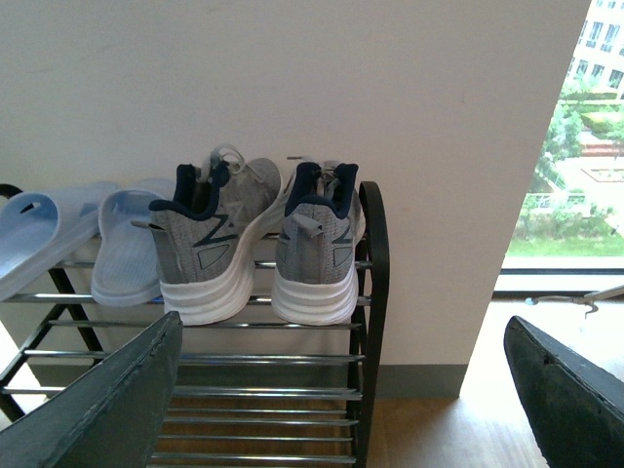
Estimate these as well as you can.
Does this frame include the sneakers? Answer yes or no.
yes
